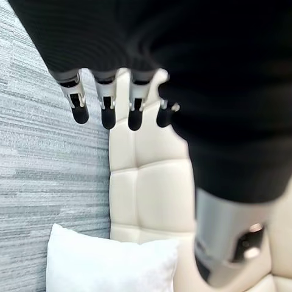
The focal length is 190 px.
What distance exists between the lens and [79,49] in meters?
0.077

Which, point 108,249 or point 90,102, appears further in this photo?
point 90,102

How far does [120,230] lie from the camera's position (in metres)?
0.680

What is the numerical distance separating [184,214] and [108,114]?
46.8 centimetres

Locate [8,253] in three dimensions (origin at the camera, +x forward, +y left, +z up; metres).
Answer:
(0.537, 0.418, -0.327)

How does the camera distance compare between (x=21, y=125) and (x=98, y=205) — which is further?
(x=98, y=205)

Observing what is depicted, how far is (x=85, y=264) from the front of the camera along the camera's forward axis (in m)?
0.510

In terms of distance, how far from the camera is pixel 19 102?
659 millimetres

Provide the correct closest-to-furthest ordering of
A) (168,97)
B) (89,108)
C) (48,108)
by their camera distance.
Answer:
(168,97)
(48,108)
(89,108)

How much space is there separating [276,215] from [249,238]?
1.027 meters

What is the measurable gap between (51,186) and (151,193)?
1.214ft

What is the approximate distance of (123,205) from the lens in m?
0.697

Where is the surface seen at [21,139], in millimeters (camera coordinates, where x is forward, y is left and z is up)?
(636, 428, 24)

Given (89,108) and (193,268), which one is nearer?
(193,268)

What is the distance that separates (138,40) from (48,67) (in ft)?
0.170

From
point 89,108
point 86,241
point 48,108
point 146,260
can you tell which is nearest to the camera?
point 146,260

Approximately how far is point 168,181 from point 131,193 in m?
0.166

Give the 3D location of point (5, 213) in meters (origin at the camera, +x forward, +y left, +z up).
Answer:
(0.557, 0.435, -0.208)

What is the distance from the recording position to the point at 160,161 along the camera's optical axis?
1.978ft

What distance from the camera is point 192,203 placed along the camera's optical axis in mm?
578

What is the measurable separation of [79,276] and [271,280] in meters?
0.750

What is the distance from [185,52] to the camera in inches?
2.24

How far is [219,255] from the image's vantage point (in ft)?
0.222
